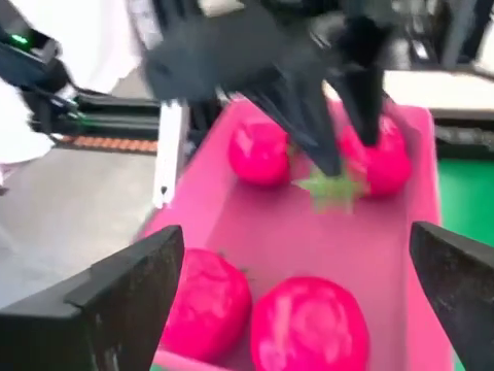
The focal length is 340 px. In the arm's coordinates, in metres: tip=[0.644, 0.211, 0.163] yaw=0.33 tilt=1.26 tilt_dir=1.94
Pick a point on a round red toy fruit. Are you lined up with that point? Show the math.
Round red toy fruit: at (309, 330)
Going straight down, the gripper lands at: (302, 365)
Error right in the picture: about 0.006 m
Error up in the picture: about 0.017 m
Picture right, in the arm's axes = (cos(yaw), sin(yaw)) = (cos(0.33), sin(0.33)) = (0.946, 0.324)
Picture up, in the arm's axes = (-sin(yaw), cos(yaw)) = (-0.324, 0.946)
Move = error right * picture right + error up * picture up = 0.006 * (0.946, 0.324) + 0.017 * (-0.324, 0.946) = (0.000, 0.018) m
New position = tip + move = (0.644, 0.211) + (0.000, 0.018) = (0.644, 0.229) m
Length of the move = sqrt(0.000^2 + 0.018^2) = 0.018 m
Lined up (within 0.02 m)? 0.018 < 0.02, so yes
